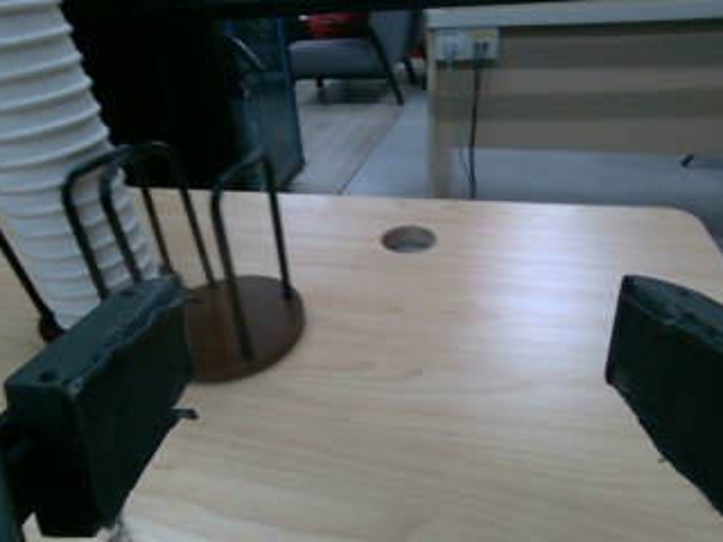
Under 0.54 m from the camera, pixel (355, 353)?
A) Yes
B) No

A)

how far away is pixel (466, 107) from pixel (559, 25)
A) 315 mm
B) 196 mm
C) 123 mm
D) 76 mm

A)

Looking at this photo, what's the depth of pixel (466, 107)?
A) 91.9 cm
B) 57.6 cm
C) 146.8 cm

C)

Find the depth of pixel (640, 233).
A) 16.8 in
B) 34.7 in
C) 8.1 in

A)

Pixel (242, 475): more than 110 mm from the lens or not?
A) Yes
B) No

A)

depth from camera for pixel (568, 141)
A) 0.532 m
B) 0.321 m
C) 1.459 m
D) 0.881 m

C)

